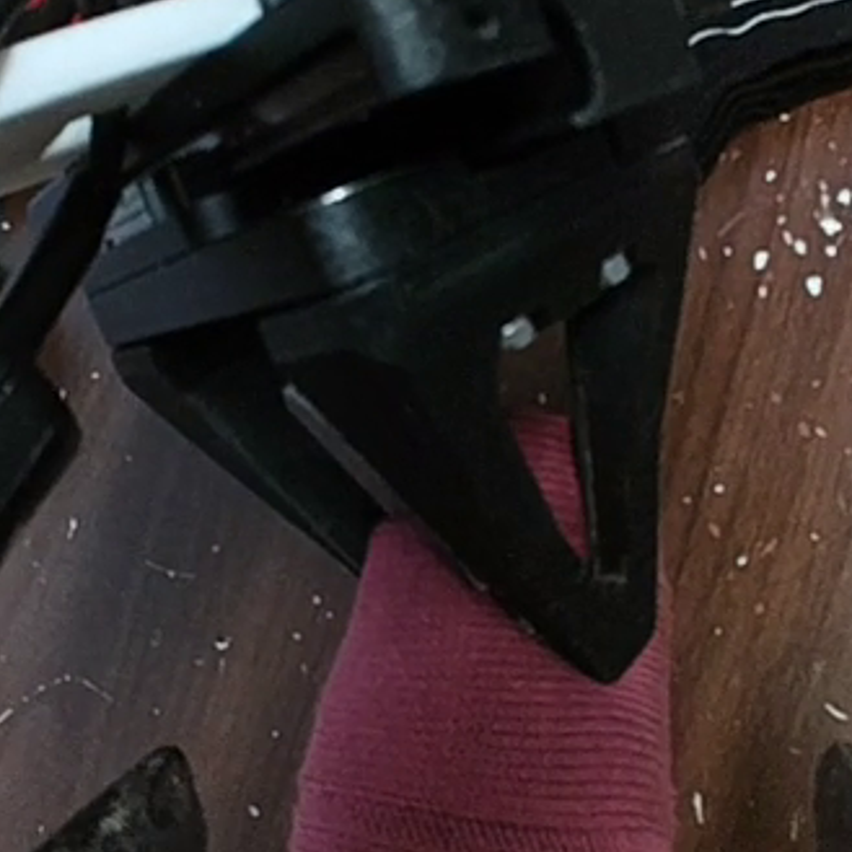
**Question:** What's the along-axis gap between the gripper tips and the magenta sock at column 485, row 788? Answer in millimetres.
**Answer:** 10 millimetres

